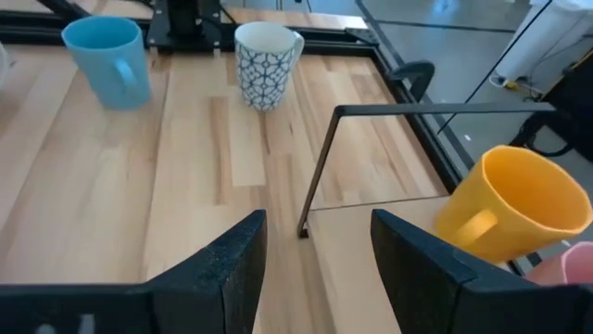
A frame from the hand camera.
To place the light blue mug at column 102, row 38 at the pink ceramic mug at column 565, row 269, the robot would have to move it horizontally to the right in the image.
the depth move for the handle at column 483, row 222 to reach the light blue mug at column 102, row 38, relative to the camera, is farther
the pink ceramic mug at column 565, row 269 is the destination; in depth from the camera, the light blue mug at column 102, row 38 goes closer
